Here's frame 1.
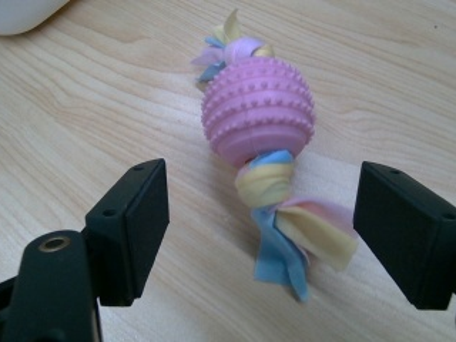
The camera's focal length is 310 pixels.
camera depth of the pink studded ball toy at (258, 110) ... 0.133 m.
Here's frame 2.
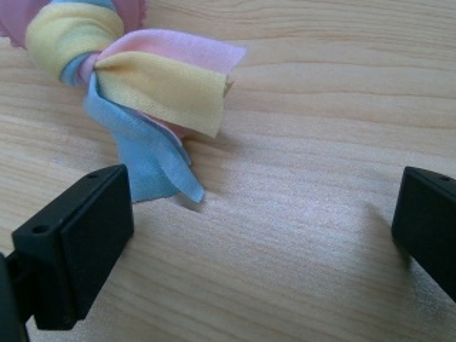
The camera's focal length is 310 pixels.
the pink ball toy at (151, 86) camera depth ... 0.087 m.
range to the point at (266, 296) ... 0.089 m.
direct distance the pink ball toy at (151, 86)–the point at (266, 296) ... 0.068 m.
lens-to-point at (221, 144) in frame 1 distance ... 0.144 m.
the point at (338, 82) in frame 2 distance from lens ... 0.125 m.
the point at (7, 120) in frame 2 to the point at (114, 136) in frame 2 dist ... 0.053 m.
